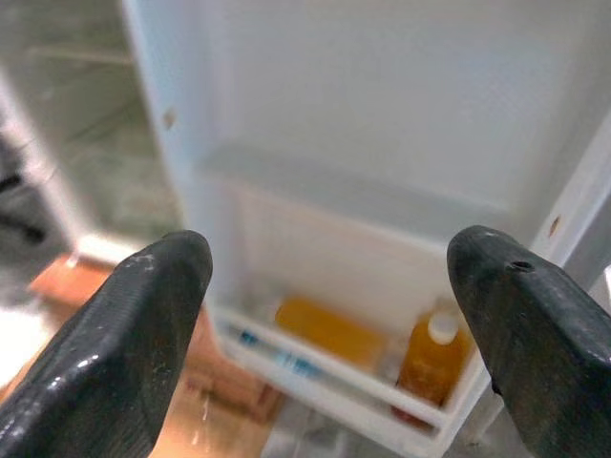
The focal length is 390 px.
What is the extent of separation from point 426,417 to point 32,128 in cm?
78.3

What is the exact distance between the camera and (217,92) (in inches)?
15.55

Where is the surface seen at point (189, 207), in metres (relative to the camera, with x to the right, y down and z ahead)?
(-0.134, -0.023, 0.441)

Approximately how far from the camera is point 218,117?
1.350ft

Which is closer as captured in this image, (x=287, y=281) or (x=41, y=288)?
(x=287, y=281)

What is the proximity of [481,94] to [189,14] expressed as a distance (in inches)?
9.85

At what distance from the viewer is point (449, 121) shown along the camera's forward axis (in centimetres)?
30.8

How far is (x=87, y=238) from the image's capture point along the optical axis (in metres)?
0.857

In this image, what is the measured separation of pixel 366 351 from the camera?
0.516 metres

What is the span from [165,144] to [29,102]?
469 mm

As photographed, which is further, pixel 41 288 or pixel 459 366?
pixel 41 288

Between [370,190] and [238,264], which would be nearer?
[370,190]

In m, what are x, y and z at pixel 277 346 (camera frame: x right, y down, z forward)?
(-0.042, 0.164, 0.535)

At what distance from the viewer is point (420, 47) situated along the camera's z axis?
0.928 ft

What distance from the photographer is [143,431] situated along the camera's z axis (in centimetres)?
6.8

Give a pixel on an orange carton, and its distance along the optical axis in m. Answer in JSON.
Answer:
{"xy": [328, 330], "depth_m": 0.534}

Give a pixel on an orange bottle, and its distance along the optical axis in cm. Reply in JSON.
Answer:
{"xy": [431, 357], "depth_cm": 44.0}

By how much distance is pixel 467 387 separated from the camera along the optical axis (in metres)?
0.395

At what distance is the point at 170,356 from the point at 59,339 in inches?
0.87
